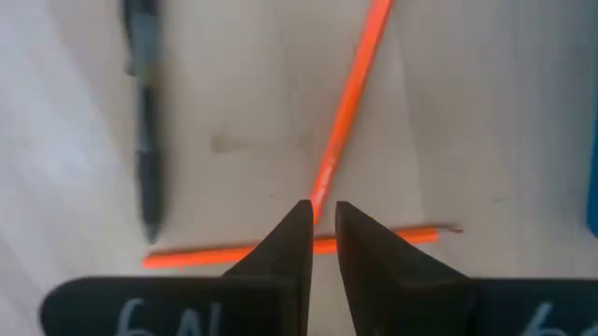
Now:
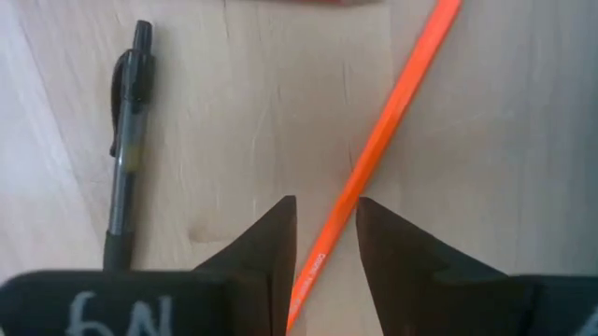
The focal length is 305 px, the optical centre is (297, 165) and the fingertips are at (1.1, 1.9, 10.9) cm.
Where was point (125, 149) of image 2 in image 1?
[142, 68]
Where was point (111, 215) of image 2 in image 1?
[137, 131]
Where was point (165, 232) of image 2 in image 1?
[189, 146]
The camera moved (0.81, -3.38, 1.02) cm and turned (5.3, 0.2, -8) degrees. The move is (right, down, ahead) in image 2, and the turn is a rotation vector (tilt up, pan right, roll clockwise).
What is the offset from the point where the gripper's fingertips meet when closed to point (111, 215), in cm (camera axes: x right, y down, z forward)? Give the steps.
Match in image 1: (137, 131)
Lens distortion: small
Without the rotation = (137, 131) rotated by (-5.3, -0.2, 8) degrees = (141, 137)
Parallax in y = 137 - 215 = -78 px
Pixels from centre = 137 - 165 = -28 px
Depth = (focal length * move down - pixels from centre * move ahead) / parallax = (305 * (-3.38) - (-28) * 1.02) / (-78) = (-1030.9 - (-28.56)) / (-78) = -1002.34 / (-78) = 12.9 cm
Right of the camera = (x - centre x) * depth / focal length = (111 - 297) * 12.9 / 305 = -7.9 cm
Down from the camera = (y - centre y) * depth / focal length = (215 - 165) * 12.9 / 305 = 2.1 cm
Offset = (right, down, depth) - fingertips = (-7.9, 2.1, 12.9) - (1.1, 1.9, 10.9) = (-9.0, 0.2, 2.0) cm
Would closing now pinch that exact spot? no
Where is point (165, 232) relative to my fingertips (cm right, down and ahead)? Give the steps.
Match in image 1: (189, 146)
Lens distortion: small
Without the rotation = (189, 146) rotated by (-5.3, -0.2, 8) degrees = (190, 159)
Parallax in y = 159 - 232 = -73 px
Pixels from centre = 159 - 165 = -6 px
Depth = (focal length * move down - pixels from centre * move ahead) / parallax = (305 * (-3.38) - (-6) * 1.02) / (-73) = (-1030.9 - (-6.12)) / (-73) = -1024.78 / (-73) = 14.0 cm
Right of the camera = (x - centre x) * depth / focal length = (165 - 297) * 14.0 / 305 = -6.1 cm
Down from the camera = (y - centre y) * depth / focal length = (232 - 165) * 14.0 / 305 = 3.1 cm
Offset = (right, down, depth) - fingertips = (-6.1, 3.1, 14.0) - (1.1, 1.9, 10.9) = (-7.2, 1.2, 3.1) cm
Would closing now pinch that exact spot? no
